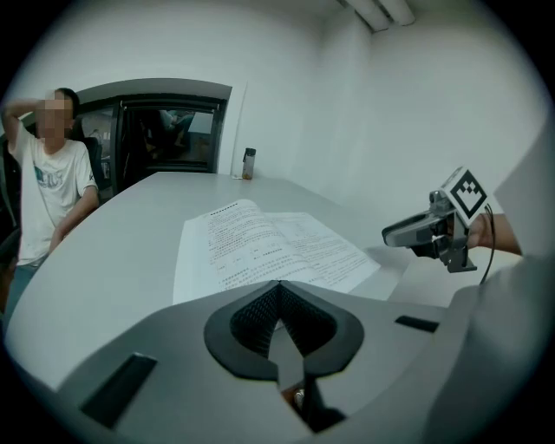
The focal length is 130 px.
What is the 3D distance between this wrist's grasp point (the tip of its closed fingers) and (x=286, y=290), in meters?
0.016

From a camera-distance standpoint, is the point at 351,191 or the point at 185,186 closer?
the point at 185,186

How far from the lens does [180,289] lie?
12.2 centimetres

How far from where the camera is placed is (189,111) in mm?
762

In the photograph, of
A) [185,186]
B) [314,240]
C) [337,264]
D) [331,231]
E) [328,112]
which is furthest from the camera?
[328,112]

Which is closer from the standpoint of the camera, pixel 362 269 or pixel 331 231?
pixel 362 269

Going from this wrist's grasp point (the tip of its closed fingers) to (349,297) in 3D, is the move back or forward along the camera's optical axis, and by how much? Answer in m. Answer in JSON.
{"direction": "back", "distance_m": 0.041}

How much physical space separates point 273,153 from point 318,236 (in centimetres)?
88.3

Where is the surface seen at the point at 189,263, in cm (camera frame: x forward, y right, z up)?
(15.7, -12.3, -6.2)

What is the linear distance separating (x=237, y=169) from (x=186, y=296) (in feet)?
3.070

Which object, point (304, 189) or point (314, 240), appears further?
point (304, 189)

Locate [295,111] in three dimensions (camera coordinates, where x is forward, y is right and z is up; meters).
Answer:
(0.875, 0.132, 0.860)

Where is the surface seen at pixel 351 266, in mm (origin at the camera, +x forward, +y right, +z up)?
(219, 136, -89)

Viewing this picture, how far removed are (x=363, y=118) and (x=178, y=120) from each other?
1.499 meters

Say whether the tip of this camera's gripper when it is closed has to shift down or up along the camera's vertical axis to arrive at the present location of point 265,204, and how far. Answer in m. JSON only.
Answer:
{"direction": "up", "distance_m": 0.104}

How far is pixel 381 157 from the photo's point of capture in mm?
663

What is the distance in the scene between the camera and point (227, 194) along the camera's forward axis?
0.469 meters

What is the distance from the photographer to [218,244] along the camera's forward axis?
0.189 metres

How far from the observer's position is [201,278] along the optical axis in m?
0.139

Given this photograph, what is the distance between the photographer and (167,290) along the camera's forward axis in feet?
0.381

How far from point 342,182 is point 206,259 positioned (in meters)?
0.945

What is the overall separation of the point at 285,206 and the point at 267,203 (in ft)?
0.214

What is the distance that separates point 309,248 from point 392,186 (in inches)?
30.22

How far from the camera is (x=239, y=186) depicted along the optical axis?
627 millimetres

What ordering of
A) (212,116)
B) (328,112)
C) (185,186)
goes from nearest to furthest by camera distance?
(185,186), (328,112), (212,116)

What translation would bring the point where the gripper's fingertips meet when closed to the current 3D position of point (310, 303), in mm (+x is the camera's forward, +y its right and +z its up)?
(-41, 11, 3)

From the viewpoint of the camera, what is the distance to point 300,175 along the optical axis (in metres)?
1.028
